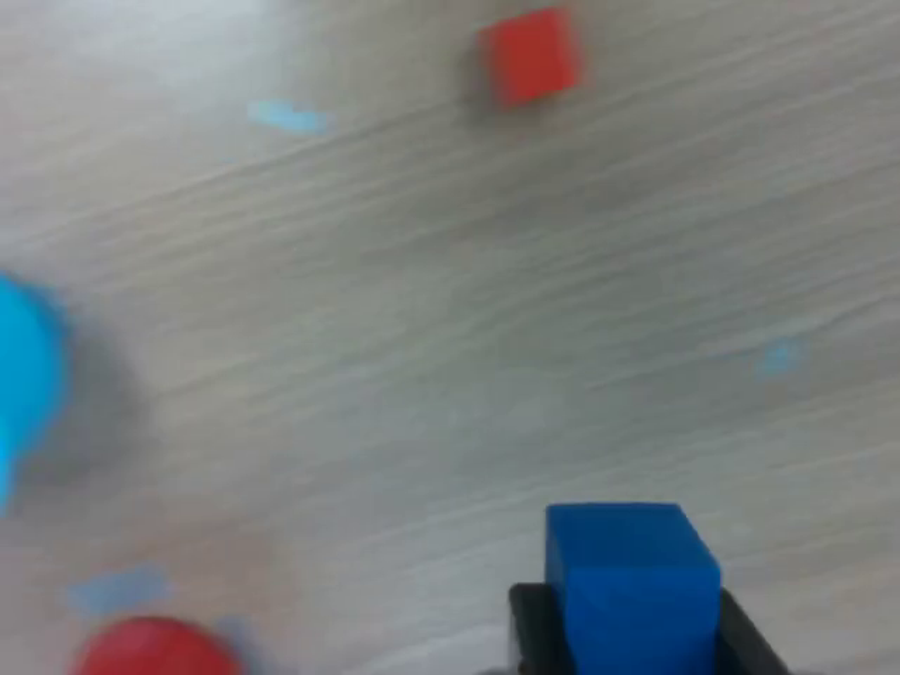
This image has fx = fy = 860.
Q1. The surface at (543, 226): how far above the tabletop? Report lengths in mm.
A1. roughly 0 millimeters

